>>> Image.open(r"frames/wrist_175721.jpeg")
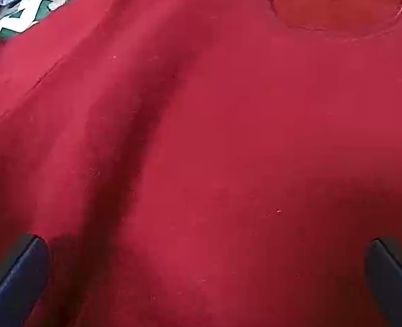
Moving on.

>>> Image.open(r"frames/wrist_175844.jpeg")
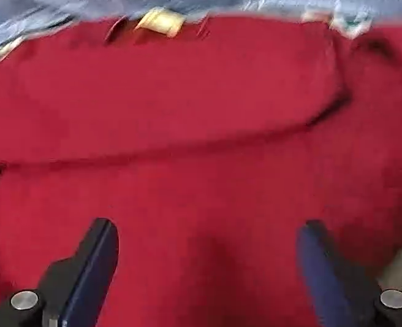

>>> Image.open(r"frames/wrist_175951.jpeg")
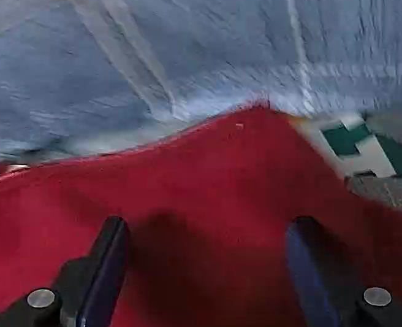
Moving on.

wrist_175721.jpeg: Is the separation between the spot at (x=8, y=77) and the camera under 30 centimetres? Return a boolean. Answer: True
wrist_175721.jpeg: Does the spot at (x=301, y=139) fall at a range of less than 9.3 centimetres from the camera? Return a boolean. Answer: False
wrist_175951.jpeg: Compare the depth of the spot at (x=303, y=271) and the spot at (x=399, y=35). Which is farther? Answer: The spot at (x=399, y=35).
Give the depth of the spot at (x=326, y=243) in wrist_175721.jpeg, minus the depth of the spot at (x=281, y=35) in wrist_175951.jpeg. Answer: -3 centimetres.
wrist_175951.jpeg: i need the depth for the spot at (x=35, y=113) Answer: Roughly 21 centimetres.
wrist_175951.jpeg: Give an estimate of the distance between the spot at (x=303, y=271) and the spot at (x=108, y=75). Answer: Roughly 14 centimetres.
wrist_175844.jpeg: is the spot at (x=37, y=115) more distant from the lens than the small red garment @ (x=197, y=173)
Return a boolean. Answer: True
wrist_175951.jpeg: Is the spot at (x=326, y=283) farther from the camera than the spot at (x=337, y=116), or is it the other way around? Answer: The spot at (x=337, y=116).
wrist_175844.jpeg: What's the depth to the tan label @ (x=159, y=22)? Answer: Roughly 30 centimetres.
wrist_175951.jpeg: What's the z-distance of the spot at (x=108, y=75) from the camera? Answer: Roughly 18 centimetres.
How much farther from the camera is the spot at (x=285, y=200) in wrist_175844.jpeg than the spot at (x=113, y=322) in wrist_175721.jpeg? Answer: 5 centimetres.
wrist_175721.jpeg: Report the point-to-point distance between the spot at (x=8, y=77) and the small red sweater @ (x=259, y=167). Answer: Roughly 15 centimetres.
